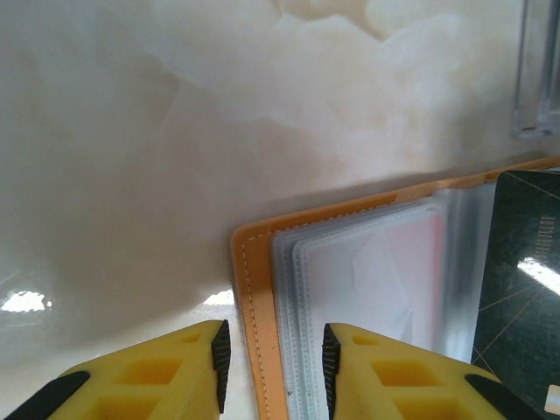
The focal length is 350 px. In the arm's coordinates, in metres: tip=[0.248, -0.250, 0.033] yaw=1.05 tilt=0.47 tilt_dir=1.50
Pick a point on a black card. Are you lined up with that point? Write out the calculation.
Black card: at (518, 325)
Spot straight below the gripper: (253, 307)
Offset right in the image ≈ 0.077 m
Offset up in the image ≈ -0.006 m
Image right, in the arm's axes = (cos(yaw), sin(yaw)) = (cos(1.05), sin(1.05)) = (0.498, 0.867)
Image up, in the arm's axes = (-sin(yaw), cos(yaw)) = (-0.867, 0.498)
Move = offset right · image right + offset up · image up = 0.077 · (0.498, 0.867) + (-0.006) · (-0.867, 0.498) = (0.044, 0.064) m
New position = tip + move = (0.248, -0.250) + (0.044, 0.064) = (0.292, -0.186) m
Distance to move = √(0.044² + 0.064²) = 0.078 m
Lined up (within 0.02 m)? 0.078 ≥ 0.02, so no
